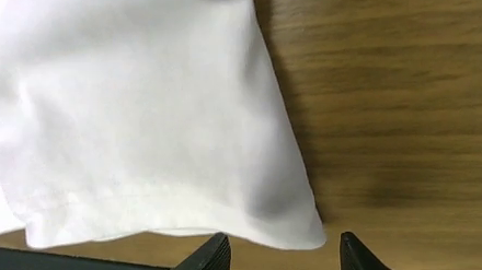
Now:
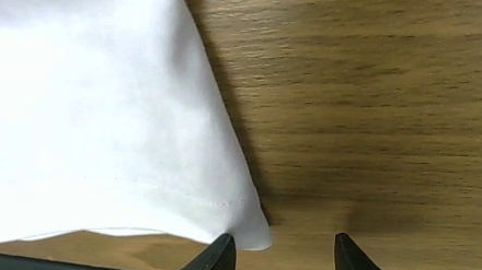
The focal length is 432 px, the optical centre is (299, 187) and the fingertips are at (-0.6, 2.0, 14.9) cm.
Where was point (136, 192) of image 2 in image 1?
[199, 195]
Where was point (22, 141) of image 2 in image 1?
[97, 151]
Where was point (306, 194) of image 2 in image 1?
[361, 192]
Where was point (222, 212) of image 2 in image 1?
[279, 212]
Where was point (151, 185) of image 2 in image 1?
[214, 188]
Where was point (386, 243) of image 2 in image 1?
[436, 238]
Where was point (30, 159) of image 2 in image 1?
[103, 167]
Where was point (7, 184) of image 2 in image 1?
[82, 190]
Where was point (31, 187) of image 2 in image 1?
[104, 192]
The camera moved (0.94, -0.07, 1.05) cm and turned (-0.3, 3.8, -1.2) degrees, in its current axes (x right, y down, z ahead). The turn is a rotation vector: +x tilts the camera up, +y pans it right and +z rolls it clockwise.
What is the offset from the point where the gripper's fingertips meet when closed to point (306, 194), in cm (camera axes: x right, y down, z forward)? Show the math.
Same point in image 1: (361, 192)
Lens distortion: small
With the camera's turn undone = (361, 192) rotated by (0.3, -3.8, 1.2) degrees = (332, 191)
Disparity in x = 332 - 306 = 26 px
Pixels from centre = 332 - 299 = 33 px
Depth = (focal length * move right - pixels from centre * move ahead) / disparity = (432 * 0.94 - 33 * 1.05) / 26 = (406.08 - 34.65) / 26 = 371.43 / 26 = 14.3 cm
Right of the camera = (x - centre x) * depth / focal length = (306 - 299) * 14.3 / 432 = 0.2 cm
Down from the camera = (y - centre y) * depth / focal length = (194 - 187) * 14.3 / 432 = 0.2 cm
Offset = (right, down, depth) - fingertips = (0.2, 0.2, 14.3) - (-0.6, 2.0, 14.9) = (0.8, -1.8, -0.6) cm
Would the fingertips close on that exact spot? maybe
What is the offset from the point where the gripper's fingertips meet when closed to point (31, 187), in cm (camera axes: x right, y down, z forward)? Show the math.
Same point in image 1: (104, 192)
Lens distortion: small, but the point shifts too little to triangulate reliably
Depth by eye ~ 15.7 cm
Right of the camera ~ -9.9 cm
Down from the camera ~ 0.0 cm
Offset = (right, down, depth) - fingertips = (-9.9, 0.0, 15.7) - (-0.6, 2.0, 14.9) = (-9.3, -2.0, 0.8) cm
Would the fingertips close on that exact spot? no
